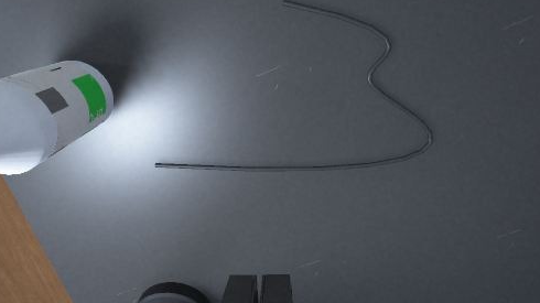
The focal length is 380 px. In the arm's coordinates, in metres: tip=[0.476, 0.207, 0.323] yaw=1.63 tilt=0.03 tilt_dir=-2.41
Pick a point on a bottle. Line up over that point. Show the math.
Bottle: at (13, 121)
Spot straight below the gripper: (285, 94)
Gap right in the picture ≈ -0.167 m
Gap up in the picture ≈ 0.012 m (measured parallel to the ground, though from here the point appears below the landing spot)
Picture right, in the arm's axes = (cos(yaw), sin(yaw)) = (cos(1.63), sin(1.63)) = (-0.059, 0.998)
Picture up, in the arm's axes = (-sin(yaw), cos(yaw)) = (-0.998, -0.059)
Move = gap right × picture right + gap up × picture up = -0.167 × (-0.059, 0.998) + 0.012 × (-0.998, -0.059) = (-0.002, -0.167) m
Target = tip + move = (0.476, 0.207) + (-0.002, -0.167) = (0.474, 0.040) m
Distance to move = √((-0.002)² + (-0.167)²) = 0.167 m
Lined up before moving (within 0.02 m)? 0.167 ≥ 0.02, so no
